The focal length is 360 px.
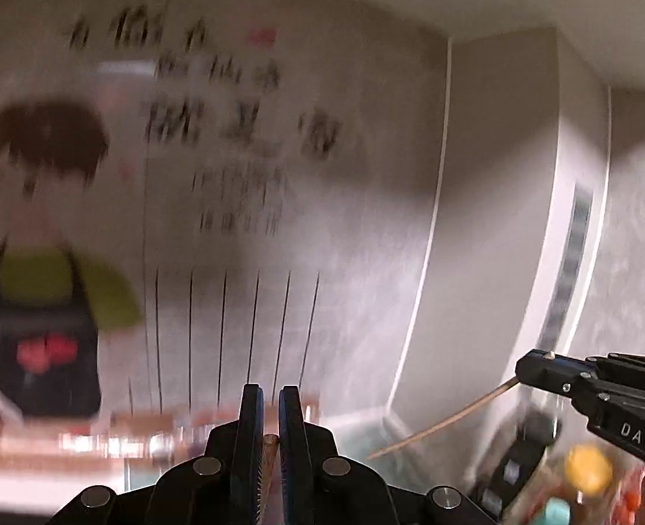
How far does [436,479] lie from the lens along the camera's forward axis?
46.2 cm

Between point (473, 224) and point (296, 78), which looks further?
point (473, 224)

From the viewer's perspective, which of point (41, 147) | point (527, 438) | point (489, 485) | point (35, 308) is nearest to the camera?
point (41, 147)

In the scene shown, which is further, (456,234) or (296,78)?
(456,234)

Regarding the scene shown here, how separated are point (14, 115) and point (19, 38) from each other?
94 millimetres

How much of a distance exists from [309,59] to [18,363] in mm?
519

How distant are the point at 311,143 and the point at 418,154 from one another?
0.167 meters

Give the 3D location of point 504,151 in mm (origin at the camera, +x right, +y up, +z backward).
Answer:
(238, 146, -408)

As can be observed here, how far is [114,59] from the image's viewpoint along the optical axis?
11.31 inches

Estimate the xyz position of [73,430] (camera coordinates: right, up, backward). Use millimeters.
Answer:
(-339, -228, -368)

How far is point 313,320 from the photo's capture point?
486mm

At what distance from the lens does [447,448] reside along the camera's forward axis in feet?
1.541

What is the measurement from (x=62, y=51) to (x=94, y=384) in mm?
404

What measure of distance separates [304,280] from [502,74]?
1.288 ft

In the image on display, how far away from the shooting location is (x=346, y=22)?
38.7cm

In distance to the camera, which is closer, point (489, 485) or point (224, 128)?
point (224, 128)

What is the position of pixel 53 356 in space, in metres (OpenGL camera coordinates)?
(-0.325, -0.109, -0.336)

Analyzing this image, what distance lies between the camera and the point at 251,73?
0.359m

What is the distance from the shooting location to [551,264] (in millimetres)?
381

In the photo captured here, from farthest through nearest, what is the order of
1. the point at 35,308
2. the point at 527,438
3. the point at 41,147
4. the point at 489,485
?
the point at 489,485 → the point at 527,438 → the point at 35,308 → the point at 41,147

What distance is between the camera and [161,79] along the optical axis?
0.318 metres

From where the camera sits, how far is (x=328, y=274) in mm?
475

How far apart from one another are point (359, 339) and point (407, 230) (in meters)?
0.176
